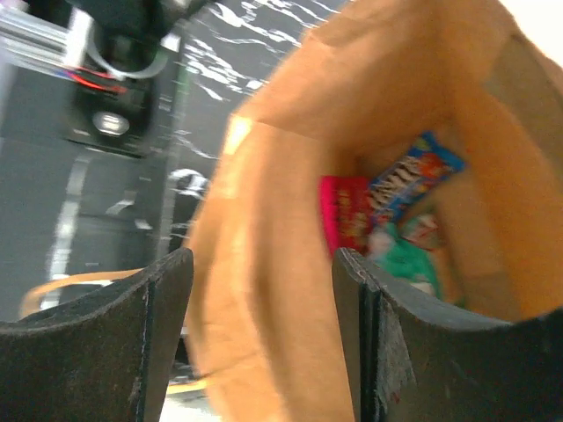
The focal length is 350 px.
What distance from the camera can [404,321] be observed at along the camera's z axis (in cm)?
7.3

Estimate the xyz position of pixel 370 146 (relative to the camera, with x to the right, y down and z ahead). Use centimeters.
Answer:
(10.6, -8.2, 41.5)

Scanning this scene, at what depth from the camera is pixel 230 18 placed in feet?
1.317

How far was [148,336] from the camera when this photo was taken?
3.69 inches

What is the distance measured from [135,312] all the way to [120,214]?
231mm

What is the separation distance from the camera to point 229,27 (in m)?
0.397

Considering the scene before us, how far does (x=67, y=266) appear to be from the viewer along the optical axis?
263 mm

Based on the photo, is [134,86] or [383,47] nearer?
[383,47]

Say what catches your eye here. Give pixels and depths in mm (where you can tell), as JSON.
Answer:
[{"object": "blue packet", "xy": [409, 180], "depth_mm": 433}, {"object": "red-pink packet", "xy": [347, 215]}]

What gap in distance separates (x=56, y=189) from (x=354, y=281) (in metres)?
0.261

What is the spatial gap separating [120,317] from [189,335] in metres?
0.143

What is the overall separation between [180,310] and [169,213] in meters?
0.198

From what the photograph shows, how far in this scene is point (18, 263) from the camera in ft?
0.815

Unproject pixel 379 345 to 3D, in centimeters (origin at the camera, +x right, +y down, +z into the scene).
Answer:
(2.5, 3.4, 8.8)

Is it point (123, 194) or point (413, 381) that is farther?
point (123, 194)

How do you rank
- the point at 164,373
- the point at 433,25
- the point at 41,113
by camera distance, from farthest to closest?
the point at 41,113, the point at 433,25, the point at 164,373

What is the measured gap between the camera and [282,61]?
16.65 inches

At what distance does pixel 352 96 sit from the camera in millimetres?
259
